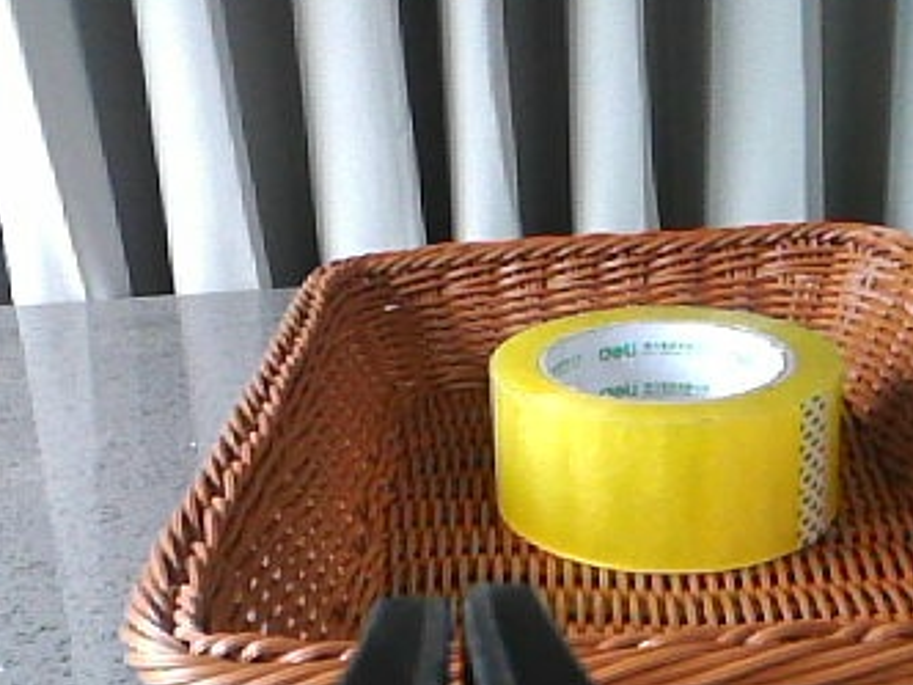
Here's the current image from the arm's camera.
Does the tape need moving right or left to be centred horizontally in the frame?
Left
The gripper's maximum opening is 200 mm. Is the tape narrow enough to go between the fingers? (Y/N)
Y
